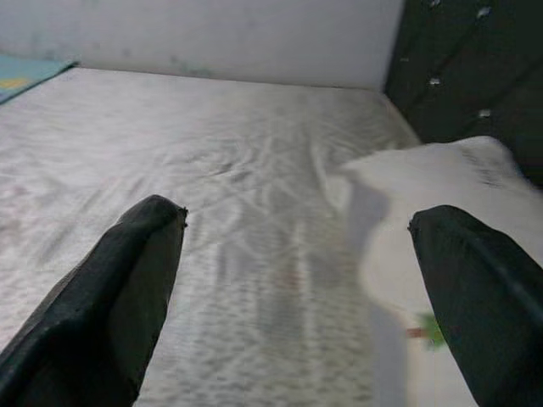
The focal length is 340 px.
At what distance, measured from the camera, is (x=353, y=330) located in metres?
0.48

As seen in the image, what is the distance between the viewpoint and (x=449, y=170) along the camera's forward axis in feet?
1.73

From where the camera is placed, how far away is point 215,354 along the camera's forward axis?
432mm

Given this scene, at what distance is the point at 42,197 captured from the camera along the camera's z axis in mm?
666

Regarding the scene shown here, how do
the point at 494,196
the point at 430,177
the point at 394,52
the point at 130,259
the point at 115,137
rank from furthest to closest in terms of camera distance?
the point at 394,52
the point at 115,137
the point at 430,177
the point at 494,196
the point at 130,259

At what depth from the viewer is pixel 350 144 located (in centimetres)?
93.7

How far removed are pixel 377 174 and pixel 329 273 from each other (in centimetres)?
18.1

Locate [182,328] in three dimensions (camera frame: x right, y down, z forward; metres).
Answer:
(-0.116, 0.168, 0.458)

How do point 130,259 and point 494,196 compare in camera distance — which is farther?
point 494,196

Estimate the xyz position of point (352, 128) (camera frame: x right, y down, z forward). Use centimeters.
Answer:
(23.9, -21.2, 102.4)

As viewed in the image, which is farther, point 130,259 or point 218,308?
point 218,308

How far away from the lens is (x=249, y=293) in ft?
1.68

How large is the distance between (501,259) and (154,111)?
1081 millimetres

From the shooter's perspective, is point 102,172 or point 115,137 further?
point 115,137

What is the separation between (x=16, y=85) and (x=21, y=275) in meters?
0.90

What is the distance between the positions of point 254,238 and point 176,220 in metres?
0.52

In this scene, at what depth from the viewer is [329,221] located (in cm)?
66.9

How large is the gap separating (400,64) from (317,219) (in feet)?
2.49

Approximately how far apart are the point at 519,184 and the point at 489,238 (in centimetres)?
52.6

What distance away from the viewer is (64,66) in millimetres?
1302

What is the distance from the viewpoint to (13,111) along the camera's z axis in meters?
0.98

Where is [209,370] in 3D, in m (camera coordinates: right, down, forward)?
(-0.073, 0.203, 0.414)

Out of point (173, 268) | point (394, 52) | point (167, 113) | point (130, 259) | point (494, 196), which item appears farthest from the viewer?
point (394, 52)
